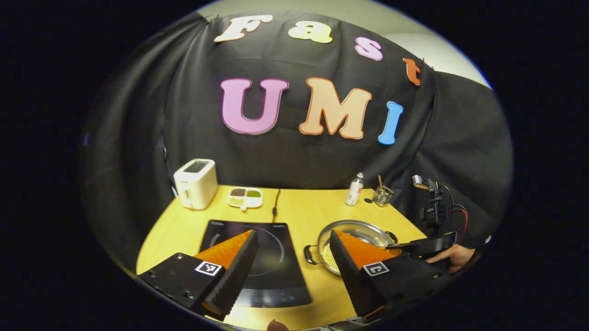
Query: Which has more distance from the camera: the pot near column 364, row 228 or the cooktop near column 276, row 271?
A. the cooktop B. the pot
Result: B
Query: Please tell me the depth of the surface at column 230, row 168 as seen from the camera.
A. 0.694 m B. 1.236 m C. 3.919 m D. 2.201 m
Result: A
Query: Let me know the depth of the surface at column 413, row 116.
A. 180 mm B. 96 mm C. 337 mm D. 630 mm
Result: D
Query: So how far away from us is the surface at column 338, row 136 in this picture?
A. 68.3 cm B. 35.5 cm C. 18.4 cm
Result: A
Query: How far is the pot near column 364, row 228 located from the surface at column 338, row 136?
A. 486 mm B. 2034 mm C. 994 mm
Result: A
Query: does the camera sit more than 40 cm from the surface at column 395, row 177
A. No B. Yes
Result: B
